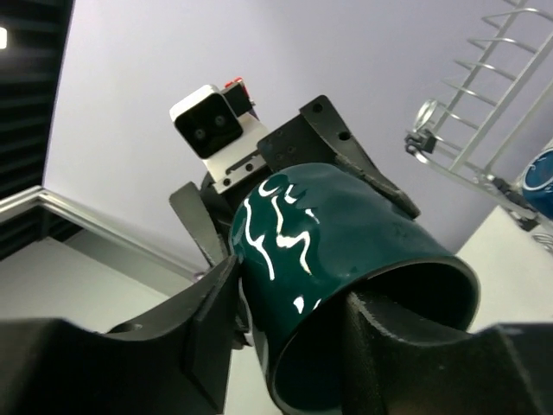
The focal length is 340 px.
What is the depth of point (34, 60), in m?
2.226
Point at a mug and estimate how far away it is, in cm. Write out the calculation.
Location: (314, 233)
Edge pixels: (252, 327), (415, 221)
Size in the image = sqrt((415 - 252)^2 + (327 - 221)^2) = 194 px
Real size ≈ 7.4 cm
Depth = focal length * real size / size in the image = 340 * 7.4 / 194 = 13.0 cm
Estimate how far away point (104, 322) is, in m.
2.841
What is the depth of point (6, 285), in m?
2.809
